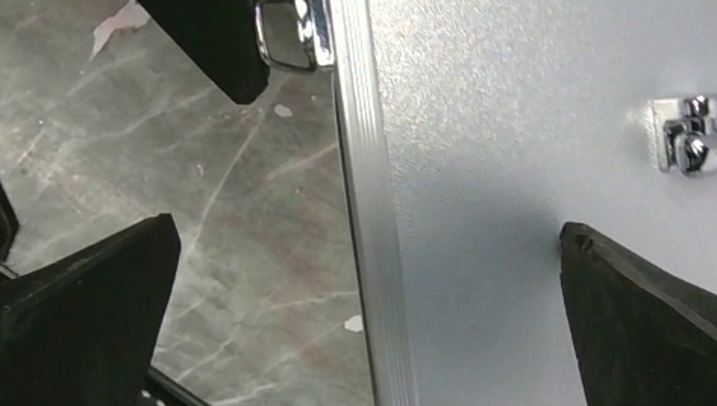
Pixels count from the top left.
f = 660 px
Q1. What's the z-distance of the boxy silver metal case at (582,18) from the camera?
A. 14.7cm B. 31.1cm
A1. A

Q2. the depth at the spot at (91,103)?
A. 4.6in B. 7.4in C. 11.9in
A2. C

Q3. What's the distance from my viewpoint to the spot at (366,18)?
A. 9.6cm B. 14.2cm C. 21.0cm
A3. B

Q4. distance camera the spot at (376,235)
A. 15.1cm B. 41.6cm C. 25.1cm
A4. A

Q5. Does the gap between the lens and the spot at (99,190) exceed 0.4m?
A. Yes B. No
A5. B

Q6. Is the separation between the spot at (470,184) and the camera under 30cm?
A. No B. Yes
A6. B

